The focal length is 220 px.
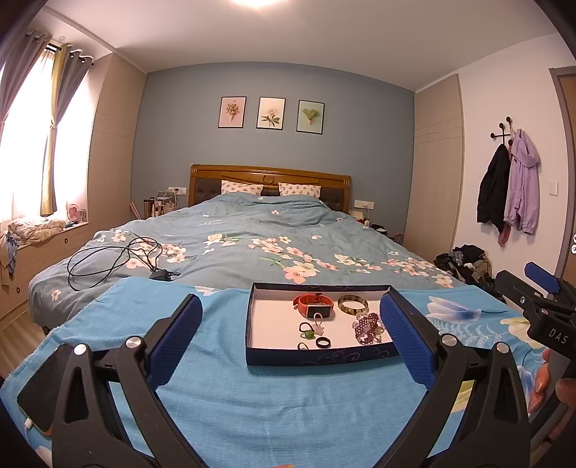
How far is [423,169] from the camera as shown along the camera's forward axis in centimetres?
222.6

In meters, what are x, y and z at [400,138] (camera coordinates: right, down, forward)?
(1.387, -1.184, 2.381)

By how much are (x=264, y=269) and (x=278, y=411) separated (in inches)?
19.37

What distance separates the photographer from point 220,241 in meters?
0.915

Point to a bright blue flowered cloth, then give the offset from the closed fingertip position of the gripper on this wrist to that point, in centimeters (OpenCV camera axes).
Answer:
(223, 389), offset (-7.6, 14.3, 6.6)

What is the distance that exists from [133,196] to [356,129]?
2.939 metres

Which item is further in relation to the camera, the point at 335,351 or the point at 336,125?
the point at 336,125

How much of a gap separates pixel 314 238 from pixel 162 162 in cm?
216.6

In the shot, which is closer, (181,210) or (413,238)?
(181,210)

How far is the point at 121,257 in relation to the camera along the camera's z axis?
2.167 feet

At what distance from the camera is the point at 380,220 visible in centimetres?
260.5

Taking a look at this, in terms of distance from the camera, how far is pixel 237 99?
218.9cm

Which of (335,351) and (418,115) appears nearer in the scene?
(335,351)

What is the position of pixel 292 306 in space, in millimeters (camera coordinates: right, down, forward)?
(3, 138, 400)

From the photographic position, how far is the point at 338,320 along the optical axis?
36.2 centimetres

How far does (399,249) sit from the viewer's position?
1195 mm

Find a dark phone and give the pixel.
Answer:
(43, 389)

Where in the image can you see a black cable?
(115,261)

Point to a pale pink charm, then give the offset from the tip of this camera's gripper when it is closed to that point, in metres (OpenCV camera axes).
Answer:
[318, 326], offset (0.045, 0.121, 0.212)

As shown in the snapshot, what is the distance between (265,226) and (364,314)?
90.9cm

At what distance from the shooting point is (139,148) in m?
2.218
